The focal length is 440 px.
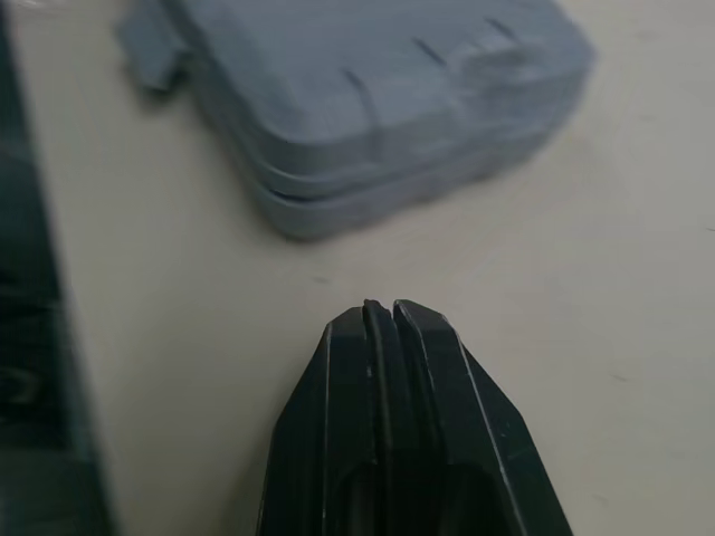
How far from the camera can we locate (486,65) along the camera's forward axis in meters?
0.123

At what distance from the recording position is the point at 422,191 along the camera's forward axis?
138 millimetres

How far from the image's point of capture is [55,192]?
0.144 metres

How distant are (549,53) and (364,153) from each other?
0.069 m

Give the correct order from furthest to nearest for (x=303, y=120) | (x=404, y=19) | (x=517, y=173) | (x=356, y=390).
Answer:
(x=517, y=173) → (x=404, y=19) → (x=303, y=120) → (x=356, y=390)

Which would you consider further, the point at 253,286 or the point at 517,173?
the point at 517,173

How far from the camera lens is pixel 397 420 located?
0.060 meters

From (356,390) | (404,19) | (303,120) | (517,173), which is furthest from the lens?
(517,173)

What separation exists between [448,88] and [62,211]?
127 millimetres

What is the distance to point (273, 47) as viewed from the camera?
4.52 inches

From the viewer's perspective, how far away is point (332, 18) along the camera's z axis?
0.119 m

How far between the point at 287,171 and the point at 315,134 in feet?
0.047

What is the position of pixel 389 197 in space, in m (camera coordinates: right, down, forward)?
(0.009, -0.022, 0.131)

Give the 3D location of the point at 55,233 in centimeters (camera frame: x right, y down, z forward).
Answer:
(-9.5, -1.1, 13.6)

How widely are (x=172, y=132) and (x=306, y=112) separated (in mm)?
80

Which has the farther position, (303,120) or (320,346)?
(303,120)

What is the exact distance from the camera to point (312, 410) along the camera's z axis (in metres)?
0.063

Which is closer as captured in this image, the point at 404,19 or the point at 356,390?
the point at 356,390

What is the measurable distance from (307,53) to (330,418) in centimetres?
9.4

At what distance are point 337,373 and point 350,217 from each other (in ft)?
0.231

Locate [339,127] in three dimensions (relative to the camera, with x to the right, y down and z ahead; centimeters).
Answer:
(-0.5, -3.4, 10.6)

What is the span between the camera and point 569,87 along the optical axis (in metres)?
0.138

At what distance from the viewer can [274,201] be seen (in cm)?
12.2
